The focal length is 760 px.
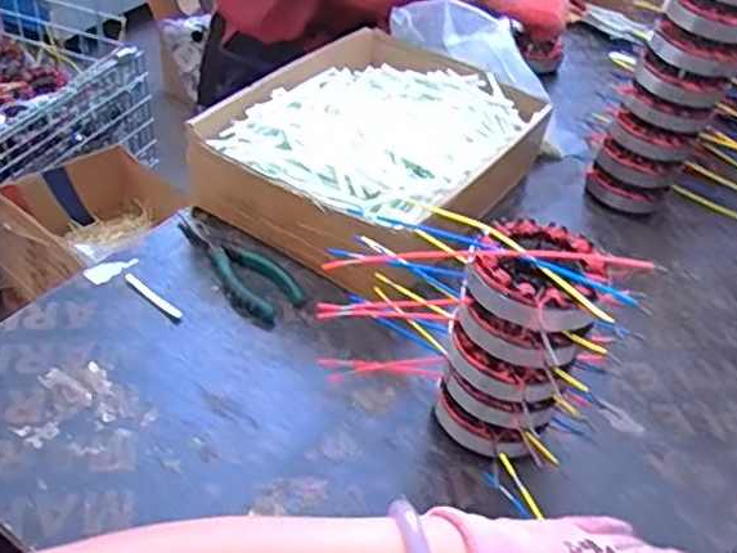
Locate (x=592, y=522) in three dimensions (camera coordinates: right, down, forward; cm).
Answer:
(13.4, 14.8, 46.4)

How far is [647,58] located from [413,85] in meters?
0.23

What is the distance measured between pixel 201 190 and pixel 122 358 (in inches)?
7.98

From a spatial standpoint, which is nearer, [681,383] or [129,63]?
[681,383]

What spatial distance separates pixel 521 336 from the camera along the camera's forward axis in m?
0.48

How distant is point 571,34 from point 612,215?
432 millimetres

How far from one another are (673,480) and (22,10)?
1465 mm

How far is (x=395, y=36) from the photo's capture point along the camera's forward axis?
87.6cm

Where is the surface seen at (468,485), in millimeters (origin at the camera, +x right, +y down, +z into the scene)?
(71, 149, 546)

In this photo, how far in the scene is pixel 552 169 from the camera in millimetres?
862

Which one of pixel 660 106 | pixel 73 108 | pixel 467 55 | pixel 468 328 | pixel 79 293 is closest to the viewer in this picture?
pixel 468 328

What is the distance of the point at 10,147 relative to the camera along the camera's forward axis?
118.5 cm

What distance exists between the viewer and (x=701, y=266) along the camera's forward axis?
2.571ft

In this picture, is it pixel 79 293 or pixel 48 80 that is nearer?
pixel 79 293

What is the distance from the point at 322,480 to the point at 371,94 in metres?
0.43

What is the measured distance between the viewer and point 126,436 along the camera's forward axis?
53.1cm

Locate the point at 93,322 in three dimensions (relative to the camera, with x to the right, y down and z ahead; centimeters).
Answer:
(-22.6, 3.8, 61.0)

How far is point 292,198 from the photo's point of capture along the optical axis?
0.64m

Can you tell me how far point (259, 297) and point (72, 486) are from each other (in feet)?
0.71

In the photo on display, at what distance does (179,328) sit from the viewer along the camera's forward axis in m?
0.62

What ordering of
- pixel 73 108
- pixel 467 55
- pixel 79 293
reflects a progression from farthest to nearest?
pixel 73 108 → pixel 467 55 → pixel 79 293

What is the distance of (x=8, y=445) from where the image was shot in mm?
514

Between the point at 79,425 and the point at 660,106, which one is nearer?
the point at 79,425
